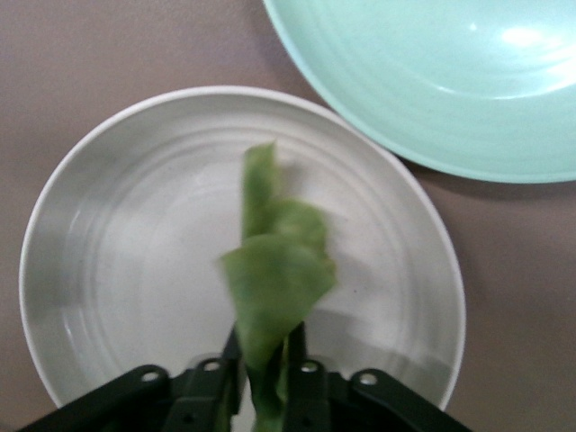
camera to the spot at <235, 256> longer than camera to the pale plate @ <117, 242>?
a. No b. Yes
a. No
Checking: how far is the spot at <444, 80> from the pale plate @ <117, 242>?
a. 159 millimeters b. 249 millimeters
a. 159 millimeters
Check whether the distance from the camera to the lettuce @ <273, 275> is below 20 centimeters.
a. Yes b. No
a. Yes
